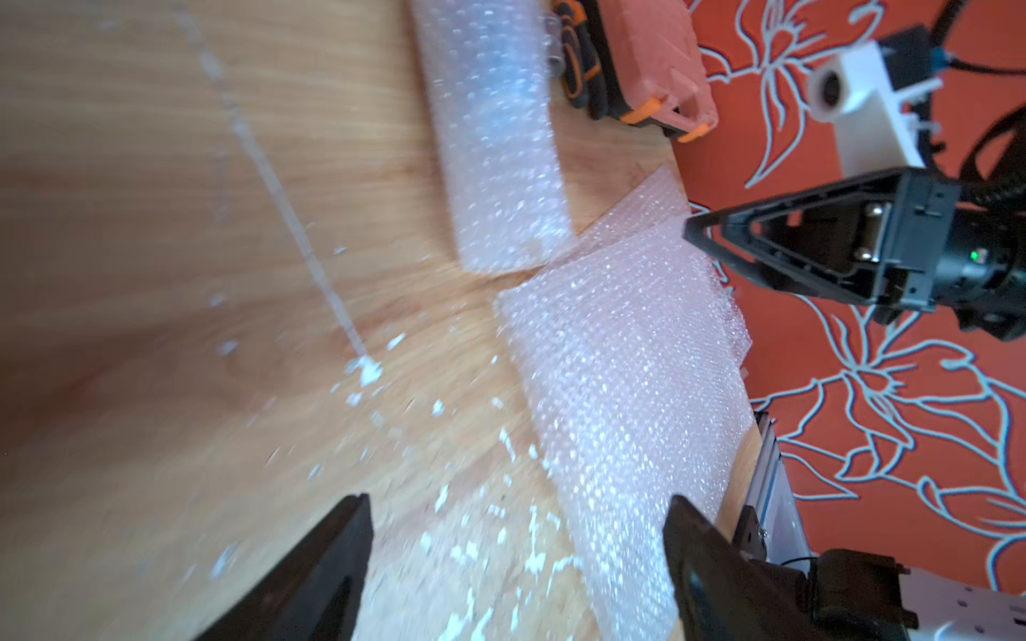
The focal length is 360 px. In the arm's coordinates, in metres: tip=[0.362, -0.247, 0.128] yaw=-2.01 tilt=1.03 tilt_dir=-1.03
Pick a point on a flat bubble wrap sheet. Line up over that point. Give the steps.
Flat bubble wrap sheet: pixel (627, 389)
Going straight down, the gripper lands at: (367, 481)
Offset right in the picture ≈ 0.230 m
Offset up in the picture ≈ 0.058 m
Picture right, in the arm's axes = (cos(yaw), sin(yaw)) = (cos(-2.01), sin(-2.01)) = (-0.425, -0.905)
Picture up, in the arm's axes = (-sin(yaw), cos(yaw)) = (0.905, -0.425)
Move = offset right × picture right + offset up × picture up = 0.230 × (-0.425, -0.905) + 0.058 × (0.905, -0.425) = (-0.045, -0.233) m
New position = tip + move = (0.362, -0.247) + (-0.045, -0.233) = (0.317, -0.480) m
Distance to move = √((-0.045)² + (-0.233)²) = 0.237 m
Lined up already (within 0.02 m)? 0.237 ≥ 0.02, so no
